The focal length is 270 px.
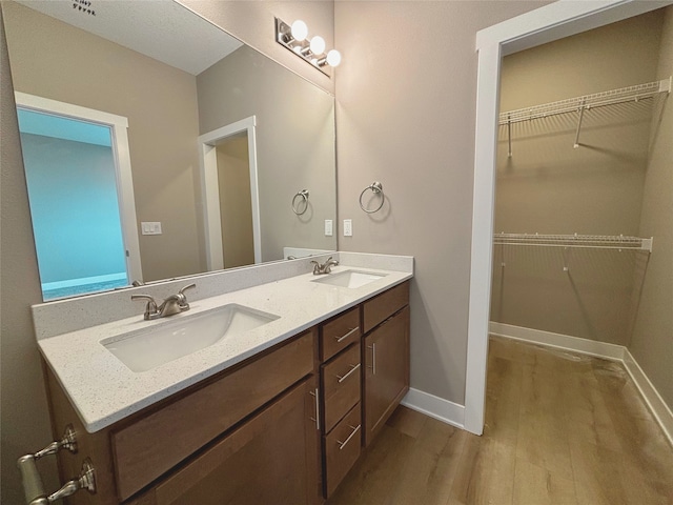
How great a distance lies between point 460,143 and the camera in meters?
1.43

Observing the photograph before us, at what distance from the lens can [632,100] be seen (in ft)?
6.47

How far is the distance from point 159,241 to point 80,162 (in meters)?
0.34

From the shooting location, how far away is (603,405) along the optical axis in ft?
5.53

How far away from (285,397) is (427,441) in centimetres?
106

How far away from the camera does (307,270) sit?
1721 millimetres

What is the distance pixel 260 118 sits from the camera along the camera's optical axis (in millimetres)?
1460

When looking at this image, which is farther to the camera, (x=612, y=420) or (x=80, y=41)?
(x=612, y=420)

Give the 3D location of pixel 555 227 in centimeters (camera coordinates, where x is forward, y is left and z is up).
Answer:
(234, -187, 21)

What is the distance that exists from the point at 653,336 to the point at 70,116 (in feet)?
9.98

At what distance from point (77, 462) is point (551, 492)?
5.55 feet

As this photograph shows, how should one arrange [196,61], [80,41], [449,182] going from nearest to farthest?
[80,41]
[196,61]
[449,182]

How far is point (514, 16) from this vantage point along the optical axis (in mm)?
1242

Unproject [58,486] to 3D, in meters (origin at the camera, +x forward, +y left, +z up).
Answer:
(0.84, 0.85, -0.72)

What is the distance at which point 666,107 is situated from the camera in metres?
1.70

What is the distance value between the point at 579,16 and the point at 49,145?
1.97 m

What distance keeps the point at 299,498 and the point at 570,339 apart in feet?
8.47

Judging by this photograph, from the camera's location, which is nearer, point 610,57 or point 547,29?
point 547,29

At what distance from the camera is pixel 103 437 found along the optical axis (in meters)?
0.49

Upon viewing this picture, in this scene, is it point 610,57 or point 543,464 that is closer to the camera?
point 543,464

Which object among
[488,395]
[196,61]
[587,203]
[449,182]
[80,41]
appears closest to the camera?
[80,41]

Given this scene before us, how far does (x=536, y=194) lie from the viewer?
2410 mm

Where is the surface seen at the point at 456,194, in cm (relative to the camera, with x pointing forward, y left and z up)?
(146, -64, 31)
